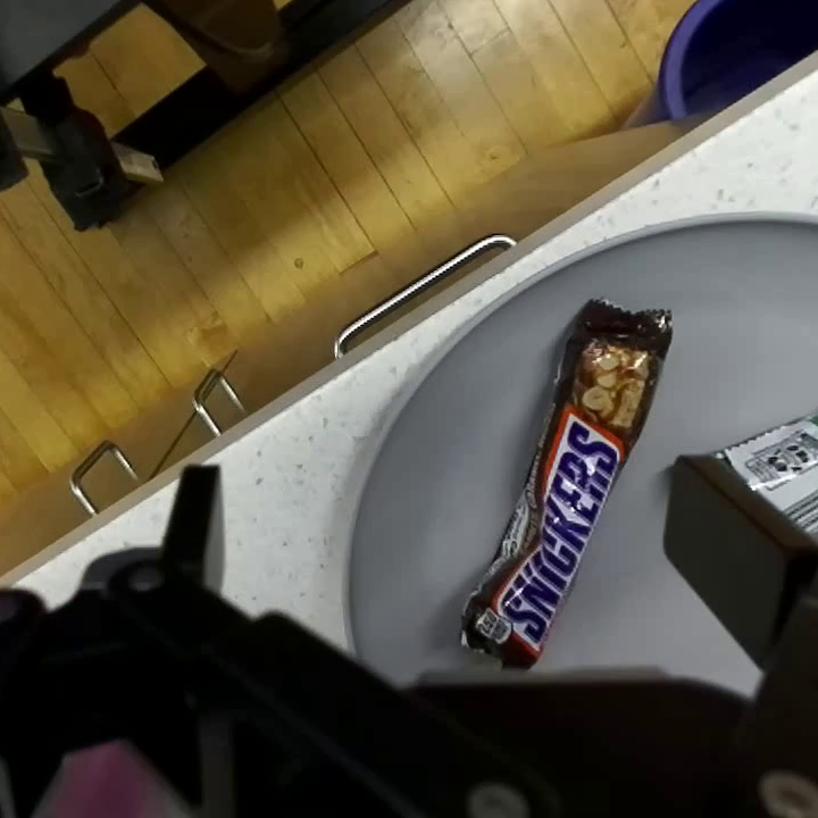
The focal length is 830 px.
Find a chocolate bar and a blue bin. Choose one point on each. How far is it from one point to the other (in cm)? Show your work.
Chocolate bar: pixel (618, 342), depth ≈ 27.1 cm
Blue bin: pixel (740, 38), depth ≈ 71.2 cm
Difference in the image plane ≈ 40.4 cm
Depth difference = 71.2 - 27.1 = 44.1 cm
Total distance = sqrt(difference in the image plane^2 + depth difference^2) = sqrt(40.4^2 + 44.1^2) = 59.8 cm
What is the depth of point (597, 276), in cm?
28.0
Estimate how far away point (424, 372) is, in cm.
28.4
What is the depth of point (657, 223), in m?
0.284
